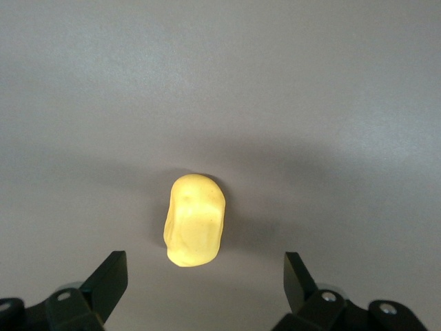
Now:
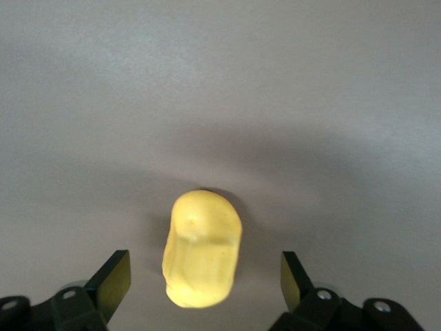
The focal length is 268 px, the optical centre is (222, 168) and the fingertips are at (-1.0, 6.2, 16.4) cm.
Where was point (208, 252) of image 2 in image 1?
[199, 219]
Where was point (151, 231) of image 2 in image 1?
[152, 210]
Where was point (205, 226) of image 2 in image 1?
[197, 200]
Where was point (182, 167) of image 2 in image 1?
[179, 158]
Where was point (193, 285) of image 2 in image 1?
[189, 246]
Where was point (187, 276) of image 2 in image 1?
[184, 238]
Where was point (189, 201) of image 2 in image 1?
[185, 181]
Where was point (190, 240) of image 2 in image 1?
[186, 211]
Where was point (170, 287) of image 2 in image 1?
[170, 249]
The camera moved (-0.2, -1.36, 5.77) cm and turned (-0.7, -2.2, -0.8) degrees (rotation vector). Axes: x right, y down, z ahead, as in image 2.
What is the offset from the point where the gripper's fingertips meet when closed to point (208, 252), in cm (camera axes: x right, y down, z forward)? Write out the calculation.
Match in image 1: (199, 219)
Lens distortion: small
Corrected for the turn = (199, 219) rotated by (0.7, 2.2, 0.8) degrees = (209, 215)
Parallax in y = 215 - 252 = -37 px
Pixels from centre = 215 - 168 = 47 px
Depth = (focal length * move down - pixels from centre * move ahead) / parallax = (268 * (-1.36) - 47 * 5.77) / (-37) = (-364.48 - 271.19) / (-37) = -635.67 / (-37) = 17.2 cm
Right of the camera = (x - centre x) * depth / focal length = (208 - 222) * 17.2 / 268 = -0.9 cm
Down from the camera = (y - centre y) * depth / focal length = (252 - 168) * 17.2 / 268 = 5.4 cm
From the fingertips = (right, down, depth) - fingertips = (-0.9, 5.4, 17.2) - (-1.0, 6.2, 16.4) = (0.1, -0.8, 0.8) cm
Is that point where the fingertips would close? maybe
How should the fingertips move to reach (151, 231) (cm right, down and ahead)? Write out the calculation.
Match in image 1: (152, 210)
Lens distortion: small
Corrected for the turn = (152, 210) rotated by (0.7, 2.2, 0.8) degrees = (162, 205)
Parallax in y = 205 - 231 = -26 px
Pixels from centre = 205 - 168 = 37 px
Depth = (focal length * move down - pixels from centre * move ahead) / parallax = (268 * (-1.36) - 37 * 5.77) / (-26) = (-364.48 - 213.49) / (-26) = -577.97 / (-26) = 22.2 cm
Right of the camera = (x - centre x) * depth / focal length = (151 - 222) * 22.2 / 268 = -5.9 cm
Down from the camera = (y - centre y) * depth / focal length = (231 - 168) * 22.2 / 268 = 5.2 cm
From the fingertips = (right, down, depth) - fingertips = (-5.9, 5.2, 22.2) - (-1.0, 6.2, 16.4) = (-4.9, -1.0, 5.8) cm
Is that point where the fingertips would close? no
